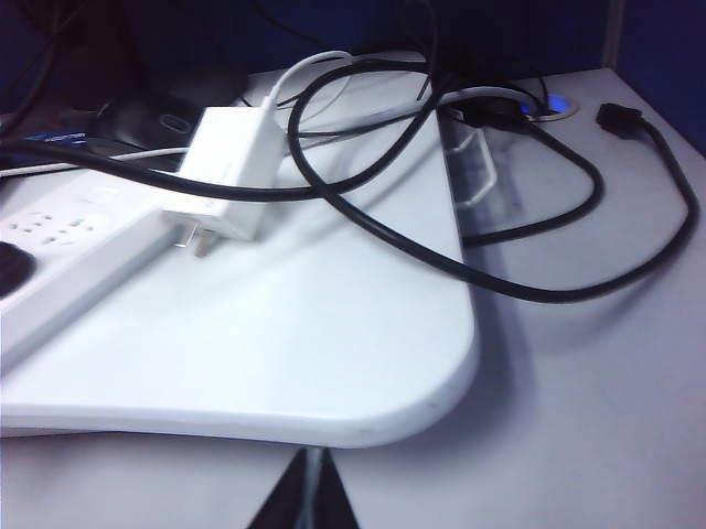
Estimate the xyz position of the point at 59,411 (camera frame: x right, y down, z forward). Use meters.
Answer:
(-0.123, 0.061, 0.207)

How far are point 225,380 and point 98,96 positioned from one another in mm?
412

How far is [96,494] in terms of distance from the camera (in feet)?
0.769

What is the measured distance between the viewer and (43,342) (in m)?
0.237

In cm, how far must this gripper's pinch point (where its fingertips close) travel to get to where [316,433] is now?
8.8

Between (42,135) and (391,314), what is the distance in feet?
1.405

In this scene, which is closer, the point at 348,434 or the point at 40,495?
the point at 348,434

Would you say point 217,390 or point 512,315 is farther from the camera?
point 512,315

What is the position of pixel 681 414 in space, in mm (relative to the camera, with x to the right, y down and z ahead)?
(141, 67, 220)

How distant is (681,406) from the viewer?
0.223 metres

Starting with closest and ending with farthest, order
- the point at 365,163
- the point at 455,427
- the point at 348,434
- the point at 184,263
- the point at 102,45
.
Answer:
the point at 348,434 < the point at 455,427 < the point at 184,263 < the point at 365,163 < the point at 102,45

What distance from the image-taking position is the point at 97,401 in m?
0.204

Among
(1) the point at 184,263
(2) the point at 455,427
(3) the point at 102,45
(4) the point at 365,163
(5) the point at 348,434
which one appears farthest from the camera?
(3) the point at 102,45

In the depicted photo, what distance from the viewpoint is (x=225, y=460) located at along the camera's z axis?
238mm

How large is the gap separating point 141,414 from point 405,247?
129 mm

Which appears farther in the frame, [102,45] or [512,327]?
[102,45]

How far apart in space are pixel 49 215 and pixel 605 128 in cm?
42.5

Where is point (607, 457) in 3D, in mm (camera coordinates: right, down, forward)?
(103, 81, 210)

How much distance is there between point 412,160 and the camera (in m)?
0.330

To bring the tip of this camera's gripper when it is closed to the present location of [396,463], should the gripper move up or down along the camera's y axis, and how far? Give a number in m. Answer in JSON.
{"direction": "down", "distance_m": 0.052}

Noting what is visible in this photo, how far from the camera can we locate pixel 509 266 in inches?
12.49

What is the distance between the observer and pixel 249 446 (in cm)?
24.2

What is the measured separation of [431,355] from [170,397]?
104 millimetres

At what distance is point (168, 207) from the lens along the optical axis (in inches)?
10.53

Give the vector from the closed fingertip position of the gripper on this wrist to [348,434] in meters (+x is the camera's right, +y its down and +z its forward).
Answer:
(0.005, 0.023, 0.080)

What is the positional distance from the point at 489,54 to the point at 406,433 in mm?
470

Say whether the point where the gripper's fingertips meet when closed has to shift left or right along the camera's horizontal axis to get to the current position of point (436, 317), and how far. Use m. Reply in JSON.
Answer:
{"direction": "right", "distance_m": 0.041}
